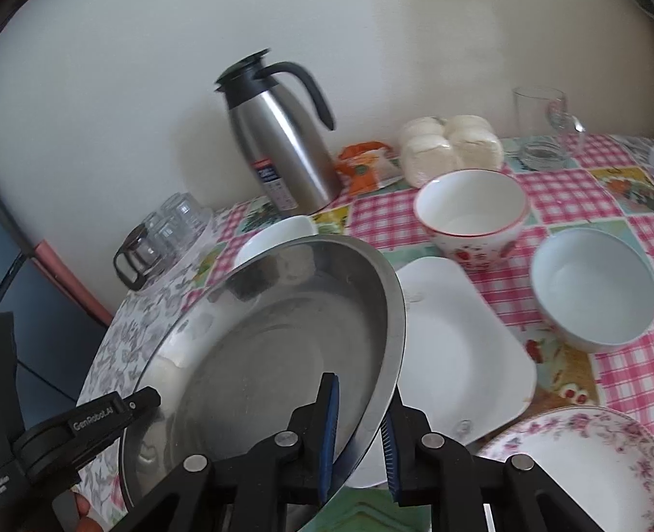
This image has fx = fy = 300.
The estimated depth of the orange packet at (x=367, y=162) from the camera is 43.6 cm.
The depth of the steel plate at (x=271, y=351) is 18.2 cm.
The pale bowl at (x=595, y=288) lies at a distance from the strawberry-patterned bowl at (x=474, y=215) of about 15.7 cm.
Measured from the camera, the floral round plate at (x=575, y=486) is 10.0 cm away.
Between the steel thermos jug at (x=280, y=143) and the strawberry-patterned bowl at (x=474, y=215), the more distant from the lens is the steel thermos jug.
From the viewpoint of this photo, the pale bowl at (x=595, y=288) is 17.1 cm away.
